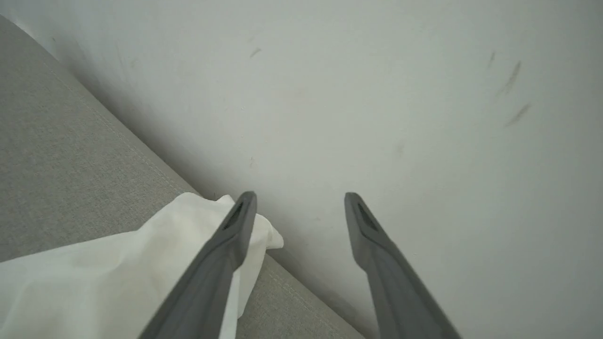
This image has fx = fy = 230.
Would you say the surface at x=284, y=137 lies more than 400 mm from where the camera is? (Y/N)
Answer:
N
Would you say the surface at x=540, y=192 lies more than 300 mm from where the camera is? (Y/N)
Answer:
N
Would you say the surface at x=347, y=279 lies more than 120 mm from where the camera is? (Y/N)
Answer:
Y
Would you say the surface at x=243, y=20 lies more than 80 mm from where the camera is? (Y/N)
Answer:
Y
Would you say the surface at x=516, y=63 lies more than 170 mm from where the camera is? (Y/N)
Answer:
N
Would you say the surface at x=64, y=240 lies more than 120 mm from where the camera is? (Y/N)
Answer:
Y
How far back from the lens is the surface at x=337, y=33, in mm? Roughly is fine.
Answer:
I'd say 139 mm.
